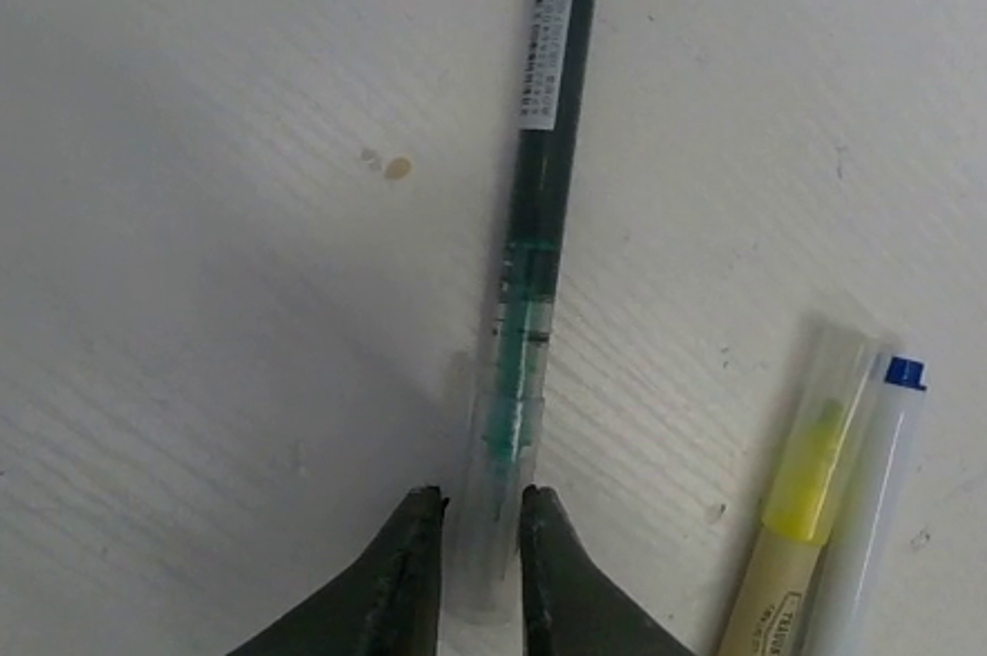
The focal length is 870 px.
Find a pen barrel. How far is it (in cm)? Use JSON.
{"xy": [762, 630], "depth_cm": 15.8}
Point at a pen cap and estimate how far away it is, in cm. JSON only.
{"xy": [847, 364], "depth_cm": 15.7}
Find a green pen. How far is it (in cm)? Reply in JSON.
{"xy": [481, 543], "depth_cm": 15.2}
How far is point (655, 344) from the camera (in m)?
0.15
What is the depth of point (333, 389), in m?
0.15
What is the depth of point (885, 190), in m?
0.16
